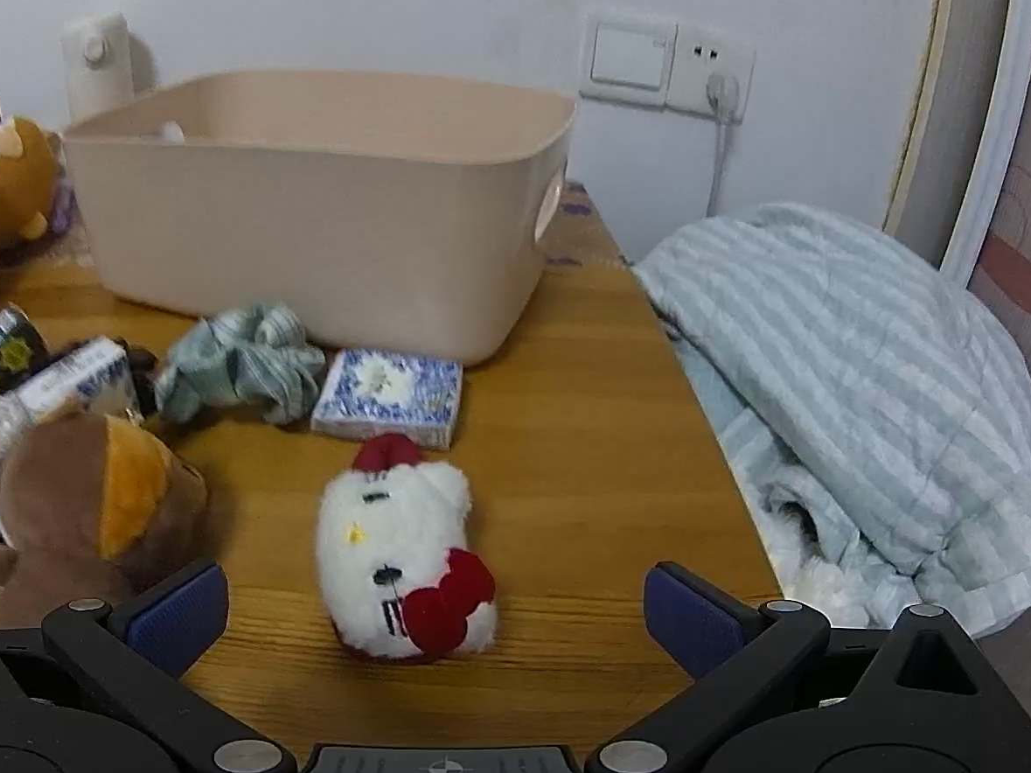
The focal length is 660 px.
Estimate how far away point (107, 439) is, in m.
0.202
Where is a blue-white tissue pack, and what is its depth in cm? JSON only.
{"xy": [372, 392], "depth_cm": 30.3}
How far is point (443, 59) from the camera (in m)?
0.544
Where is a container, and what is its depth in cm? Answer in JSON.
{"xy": [393, 206], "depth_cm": 27.8}
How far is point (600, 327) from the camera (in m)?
0.394
